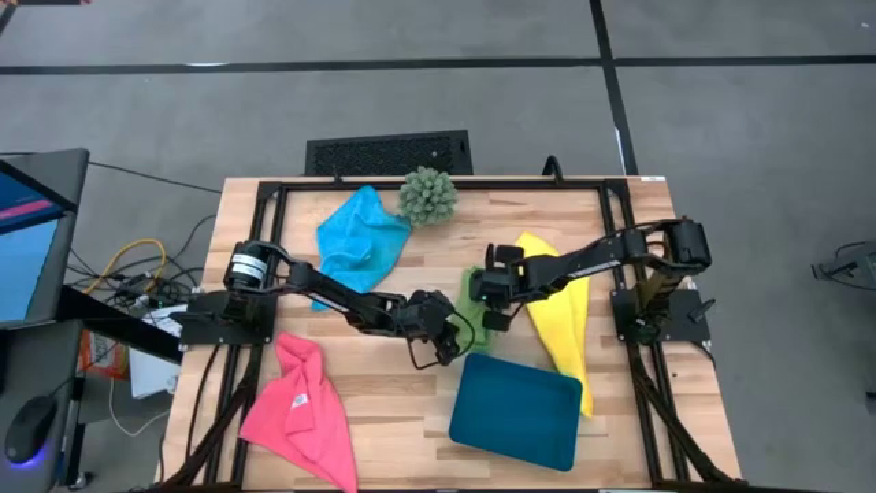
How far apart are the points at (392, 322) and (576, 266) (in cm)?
35.7
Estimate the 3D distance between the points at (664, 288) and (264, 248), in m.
0.717
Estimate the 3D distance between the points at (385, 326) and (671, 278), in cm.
53.9
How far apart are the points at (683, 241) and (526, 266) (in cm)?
26.1
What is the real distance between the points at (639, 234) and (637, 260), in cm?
4.1
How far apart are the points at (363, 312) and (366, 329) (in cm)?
3.9
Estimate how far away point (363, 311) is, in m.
0.812
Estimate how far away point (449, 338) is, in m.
0.913
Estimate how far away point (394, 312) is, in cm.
84.9
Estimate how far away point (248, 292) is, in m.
0.687
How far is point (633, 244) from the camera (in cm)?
68.3
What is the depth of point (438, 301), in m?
0.923
